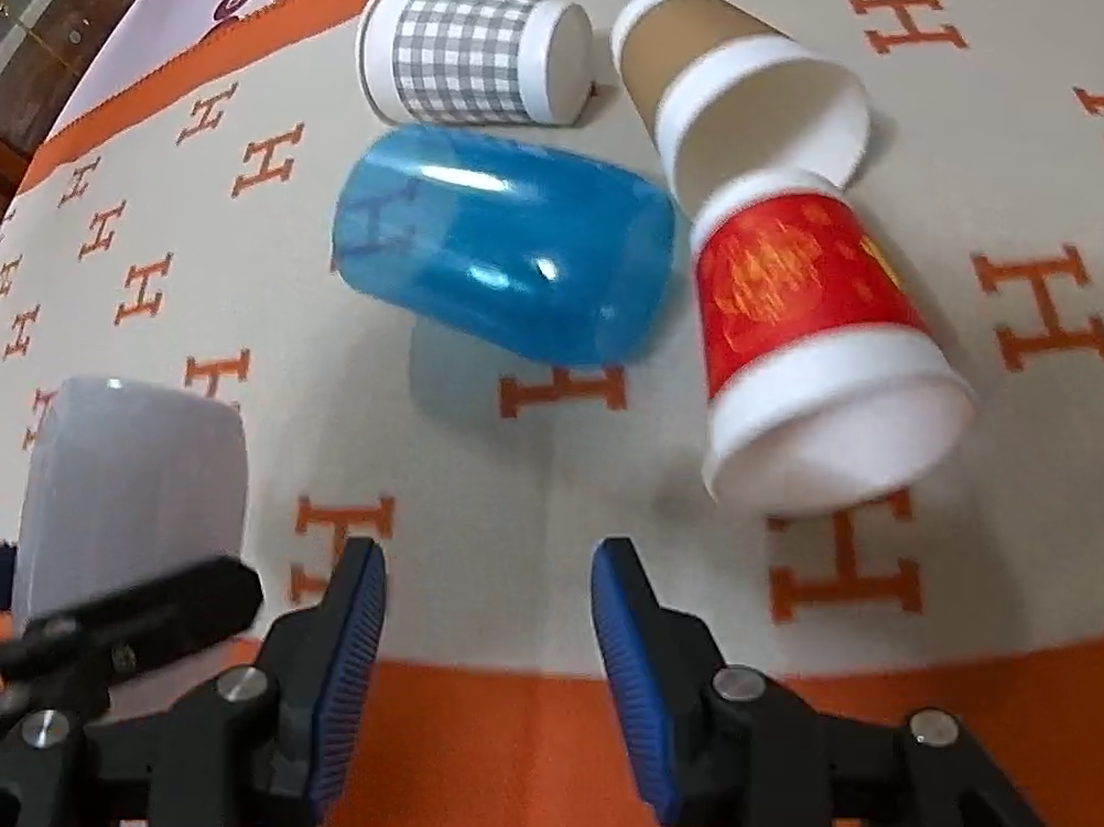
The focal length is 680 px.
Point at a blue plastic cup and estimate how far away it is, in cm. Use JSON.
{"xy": [530, 251], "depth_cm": 19.5}
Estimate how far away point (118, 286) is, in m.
0.387
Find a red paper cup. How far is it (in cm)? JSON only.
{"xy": [836, 400], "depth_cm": 12.7}
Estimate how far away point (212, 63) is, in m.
0.471
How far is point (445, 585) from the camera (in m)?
0.218
